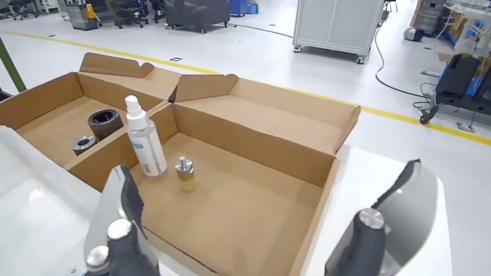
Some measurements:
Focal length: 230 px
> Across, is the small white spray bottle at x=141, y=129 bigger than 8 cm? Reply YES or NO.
NO
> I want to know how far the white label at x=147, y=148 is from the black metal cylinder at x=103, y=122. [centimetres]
approx 10.7 cm
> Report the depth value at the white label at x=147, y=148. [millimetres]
Depth: 349 mm.
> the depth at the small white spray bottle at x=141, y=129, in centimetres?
About 32.9 cm.
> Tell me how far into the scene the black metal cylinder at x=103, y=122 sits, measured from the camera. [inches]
The black metal cylinder at x=103, y=122 sits about 15.1 in away.
